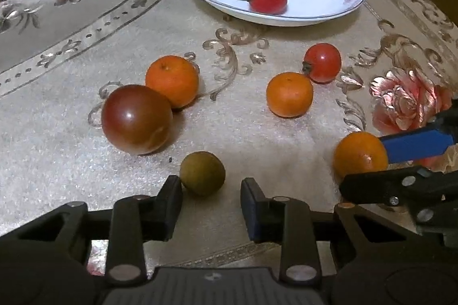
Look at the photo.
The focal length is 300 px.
To separate the small orange at (361, 157) from the small olive-green round fruit at (202, 173) by inserting the gripper between them, on which side of the small orange at (361, 157) does it enter in the image, right or left?
Answer: left
If this shot were printed on clear film and looked at from the back, would the dark red tomato at (136, 119) appear on the right or left of the red cherry tomato at (323, 62)?
Answer: right
If the red cherry tomato at (323, 62) were mistakenly moved to exactly where the small olive-green round fruit at (202, 173) is, would it shift to the right or left?
Answer: left
Which of the red cherry tomato at (323, 62) or the small orange at (361, 157) would a wiper moving upward from the image's bottom border reach sooner?
Answer: the small orange
If a printed copy of the photo were rotated by 180 degrees once, where would the dark red tomato at (136, 119) be, left or right?
Answer: right
